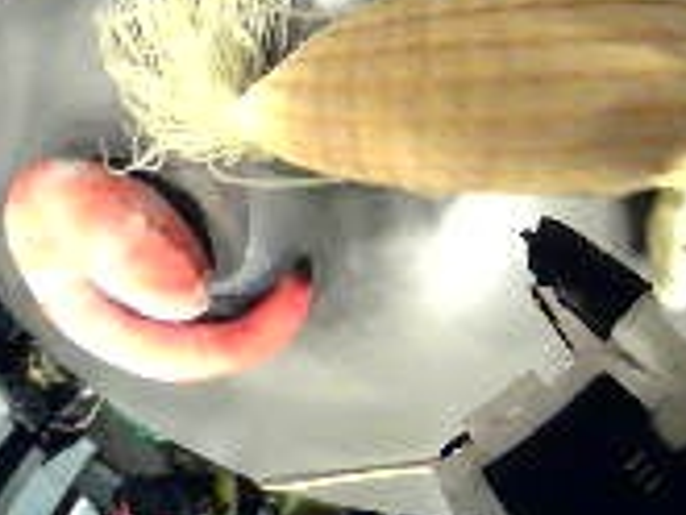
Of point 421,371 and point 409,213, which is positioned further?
point 421,371

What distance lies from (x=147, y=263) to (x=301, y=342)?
81 mm

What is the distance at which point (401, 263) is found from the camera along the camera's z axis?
12.1cm

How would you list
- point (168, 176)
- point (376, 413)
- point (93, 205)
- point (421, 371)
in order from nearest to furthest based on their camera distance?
point (93, 205) → point (168, 176) → point (421, 371) → point (376, 413)

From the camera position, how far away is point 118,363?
142 mm

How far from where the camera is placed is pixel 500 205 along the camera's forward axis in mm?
102

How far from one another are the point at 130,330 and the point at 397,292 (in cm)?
12.8

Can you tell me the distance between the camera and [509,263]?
0.376 ft

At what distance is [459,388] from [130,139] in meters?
0.196

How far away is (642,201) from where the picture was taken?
92mm

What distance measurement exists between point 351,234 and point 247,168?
0.149 ft

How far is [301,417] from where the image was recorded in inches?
7.74

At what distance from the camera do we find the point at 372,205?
0.358 ft

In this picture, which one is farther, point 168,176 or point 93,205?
point 168,176

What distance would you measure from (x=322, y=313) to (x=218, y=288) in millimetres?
49

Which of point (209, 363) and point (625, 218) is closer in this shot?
point (625, 218)

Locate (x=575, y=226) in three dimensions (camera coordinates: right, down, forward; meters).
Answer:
(0.089, -0.007, 0.102)

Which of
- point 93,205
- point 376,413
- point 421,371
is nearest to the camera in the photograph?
point 93,205

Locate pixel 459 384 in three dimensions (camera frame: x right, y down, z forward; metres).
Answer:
(0.058, 0.069, 0.158)

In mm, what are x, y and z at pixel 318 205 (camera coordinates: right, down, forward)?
(-9, -18, 112)

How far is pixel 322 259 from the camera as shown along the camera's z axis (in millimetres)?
125

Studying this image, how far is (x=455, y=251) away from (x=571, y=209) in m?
0.047

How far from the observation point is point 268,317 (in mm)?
126
